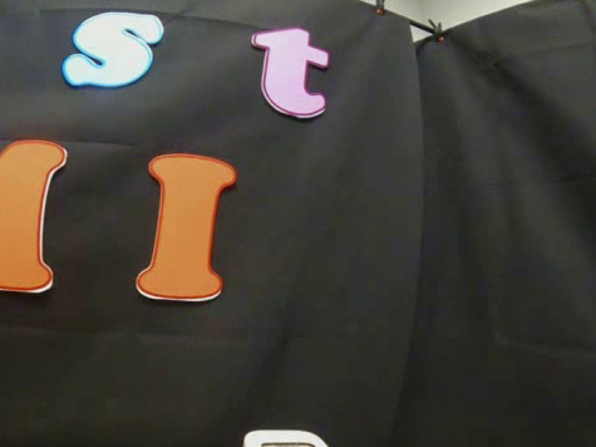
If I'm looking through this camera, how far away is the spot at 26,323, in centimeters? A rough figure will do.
about 53 centimeters

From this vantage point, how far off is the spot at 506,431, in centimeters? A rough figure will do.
about 59 centimeters

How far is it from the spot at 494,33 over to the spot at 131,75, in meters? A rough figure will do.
about 0.83 meters

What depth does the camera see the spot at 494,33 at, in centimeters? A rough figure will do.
about 80 centimeters

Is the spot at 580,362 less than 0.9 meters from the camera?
yes

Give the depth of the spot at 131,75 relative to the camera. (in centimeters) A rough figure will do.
about 64 centimeters

